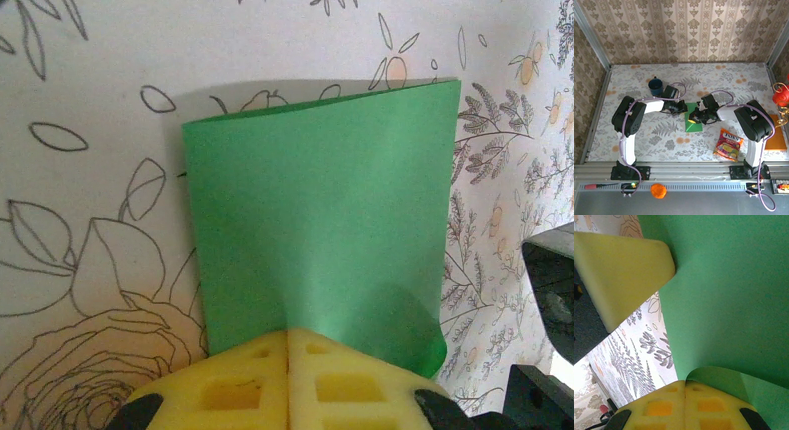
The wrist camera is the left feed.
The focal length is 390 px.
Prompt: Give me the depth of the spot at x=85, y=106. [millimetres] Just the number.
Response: 55

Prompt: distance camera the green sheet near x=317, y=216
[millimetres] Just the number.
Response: 89

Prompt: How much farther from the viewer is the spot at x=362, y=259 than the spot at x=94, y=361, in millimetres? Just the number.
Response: 42

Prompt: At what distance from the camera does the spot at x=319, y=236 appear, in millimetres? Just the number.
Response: 92

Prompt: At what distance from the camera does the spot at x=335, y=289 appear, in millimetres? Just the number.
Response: 101

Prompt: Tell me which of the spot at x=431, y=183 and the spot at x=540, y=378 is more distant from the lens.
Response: spot at x=540, y=378

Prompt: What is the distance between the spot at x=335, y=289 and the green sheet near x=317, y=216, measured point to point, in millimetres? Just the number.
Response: 23

